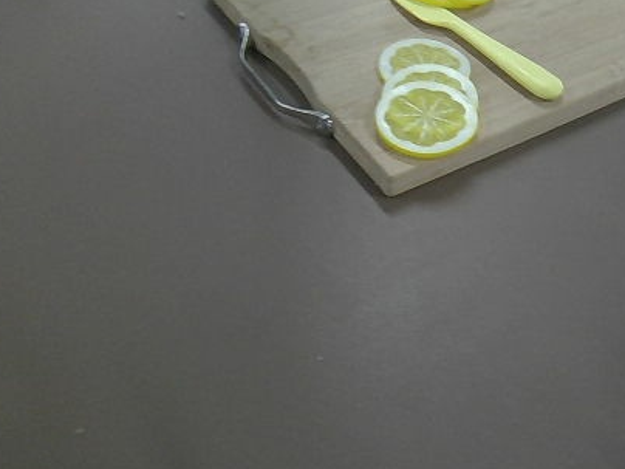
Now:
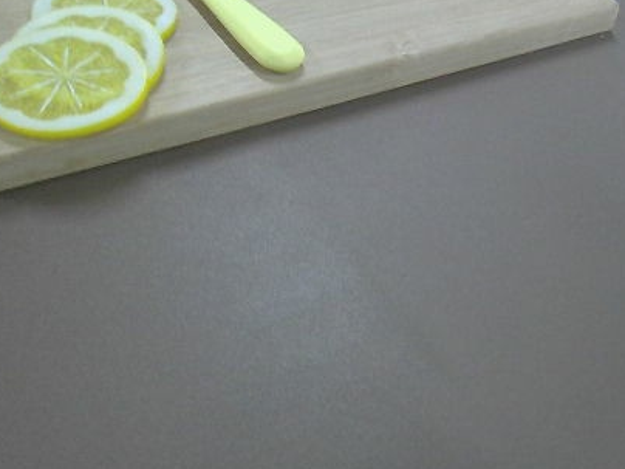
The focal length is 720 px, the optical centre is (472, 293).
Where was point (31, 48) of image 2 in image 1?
[400, 98]
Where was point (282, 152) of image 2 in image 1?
[555, 155]
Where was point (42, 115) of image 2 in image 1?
[422, 143]
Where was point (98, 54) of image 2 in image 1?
[441, 99]
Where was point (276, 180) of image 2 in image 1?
[558, 175]
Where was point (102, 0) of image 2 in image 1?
[419, 59]
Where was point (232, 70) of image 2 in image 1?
[517, 101]
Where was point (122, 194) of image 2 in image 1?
[468, 191]
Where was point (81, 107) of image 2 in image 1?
[444, 136]
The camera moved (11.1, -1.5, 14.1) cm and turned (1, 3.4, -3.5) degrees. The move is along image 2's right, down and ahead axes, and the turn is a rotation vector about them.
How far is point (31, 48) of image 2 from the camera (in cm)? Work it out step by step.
Same point in image 1: (400, 98)
Lens distortion: small
Corrected for the turn = (400, 98) rotated by (-1, -3.4, 3.5) degrees = (369, 105)
Parallax in x = 369 − 31 = 338 px
Pixels from centre = 369 − 472 = -103 px
Depth = (focal length × move right − pixels from centre × move ahead) / parallax = (720 × 11.1 − (-103) × 14.1) / 338 = (7992 − (-1452.3)) / 338 = 9444.3 / 338 = 27.9 cm
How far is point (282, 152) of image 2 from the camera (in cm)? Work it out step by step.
Same point in image 1: (555, 155)
Lens distortion: small
Corrected for the turn = (555, 155) rotated by (-1, -3.4, 3.5) degrees = (520, 173)
Parallax in x = 520 − 282 = 238 px
Pixels from centre = 520 − 472 = 48 px
Depth = (focal length × move right − pixels from centre × move ahead) / parallax = (720 × 11.1 − 48 × 14.1) / 238 = (7992 − 676.8) / 238 = 7315.2 / 238 = 30.7 cm
